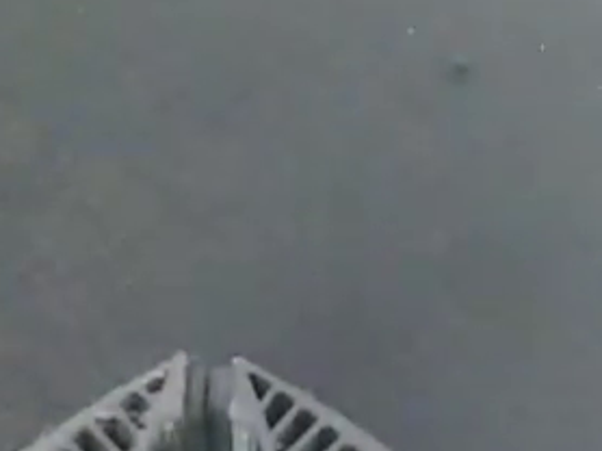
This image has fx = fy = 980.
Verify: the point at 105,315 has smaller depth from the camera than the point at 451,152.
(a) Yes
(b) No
a

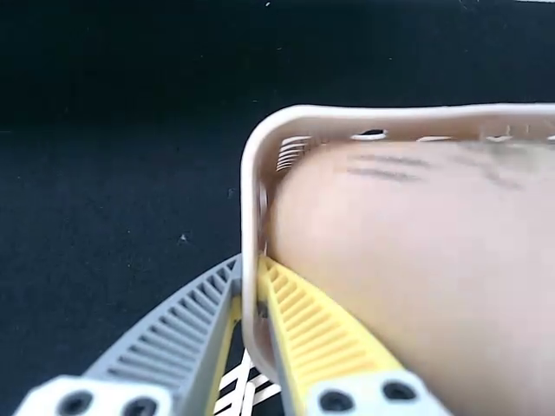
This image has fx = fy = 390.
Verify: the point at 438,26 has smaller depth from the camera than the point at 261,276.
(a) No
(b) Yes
a

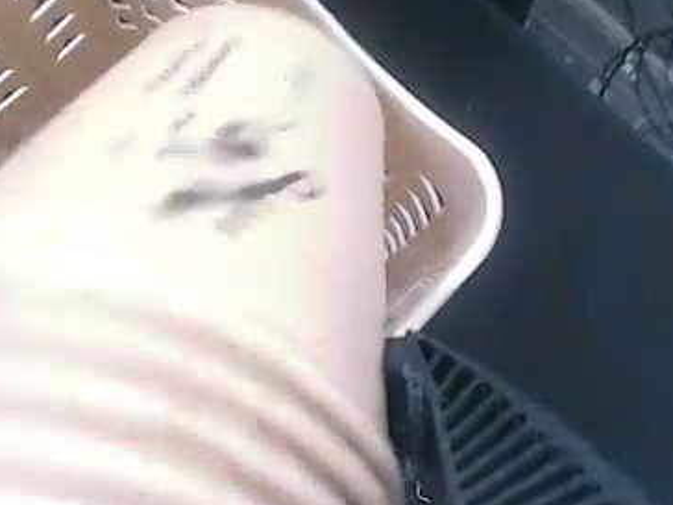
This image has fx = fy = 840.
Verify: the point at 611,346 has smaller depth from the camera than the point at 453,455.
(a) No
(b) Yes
a

